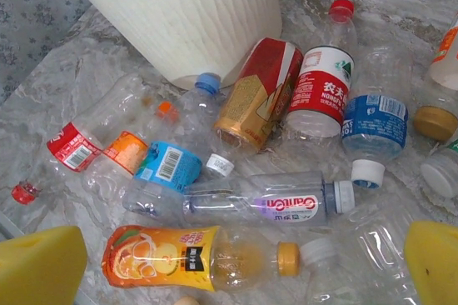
After mirroring the image left-to-right, would the blue-labelled bottle at [376, 115] sit to the left or right of the orange-juice bottle at [211, 257]?
left
In the camera image, if the gripper moves a little to the left, is it moving away from or toward the blue-labelled bottle at [376, 115]?
away from
Reading the image from its top edge downward, does the orange-juice bottle at [211, 257] come before the blue-labelled bottle at [376, 115]?
no
Ranking the objects by how close they appear to the image's bottom edge, closest first, does the blue-labelled bottle at [376, 115] rank above the orange-juice bottle at [211, 257]?
no
